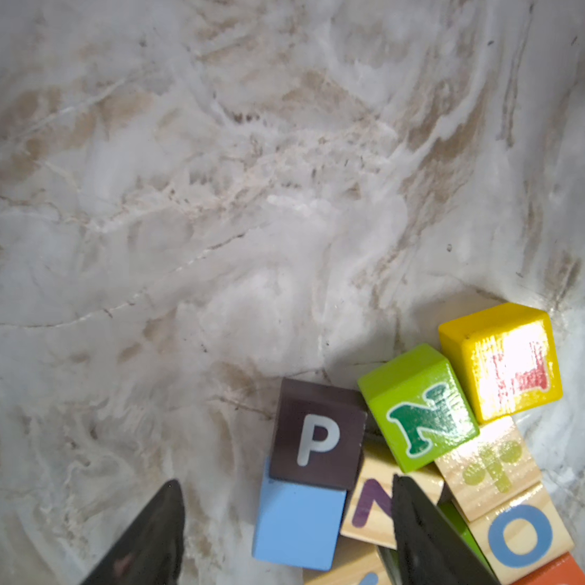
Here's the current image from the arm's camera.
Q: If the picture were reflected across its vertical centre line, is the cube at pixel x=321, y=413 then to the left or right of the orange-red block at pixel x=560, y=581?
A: Right
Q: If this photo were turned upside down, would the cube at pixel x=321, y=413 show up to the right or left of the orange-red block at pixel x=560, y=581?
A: Right
